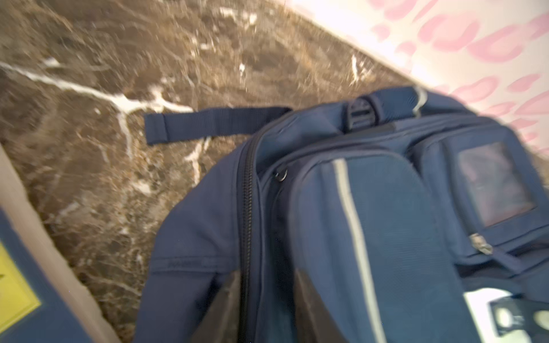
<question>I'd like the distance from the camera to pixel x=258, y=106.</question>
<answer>203 millimeters</answer>
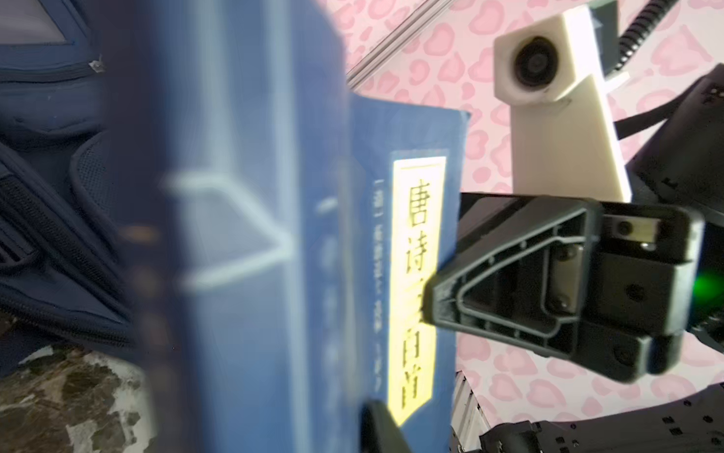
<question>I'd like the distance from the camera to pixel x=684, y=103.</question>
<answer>197 millimeters</answer>
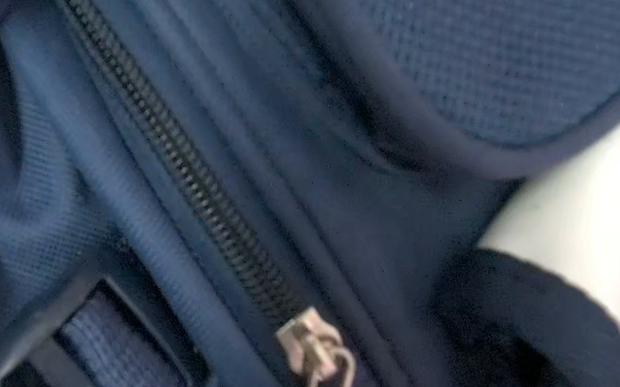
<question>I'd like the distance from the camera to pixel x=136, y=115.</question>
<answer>76 millimeters</answer>
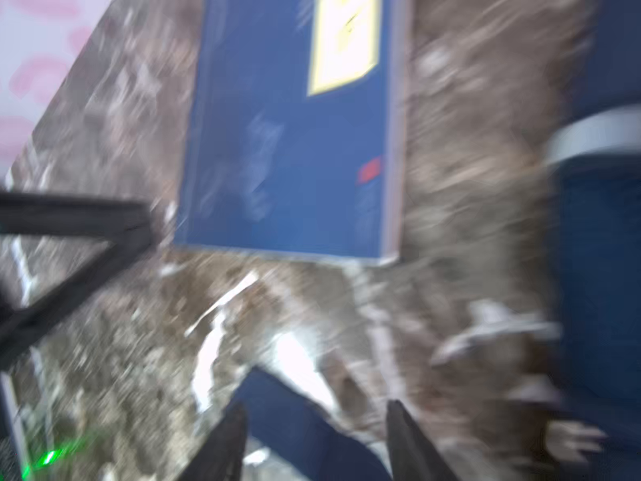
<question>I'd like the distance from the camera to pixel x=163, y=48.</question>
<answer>195 millimeters</answer>
